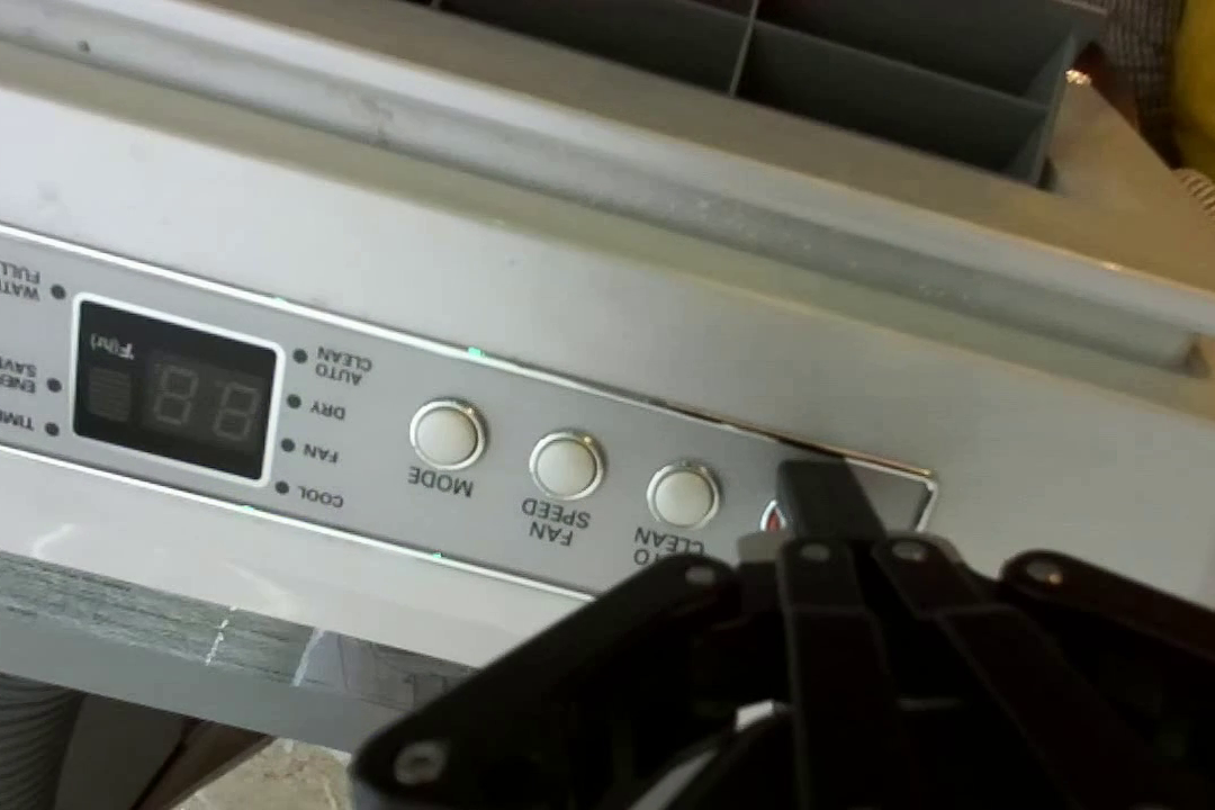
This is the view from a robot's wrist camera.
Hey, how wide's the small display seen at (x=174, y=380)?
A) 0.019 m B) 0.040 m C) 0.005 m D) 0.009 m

B

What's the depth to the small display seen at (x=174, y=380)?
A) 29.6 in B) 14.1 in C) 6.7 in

C

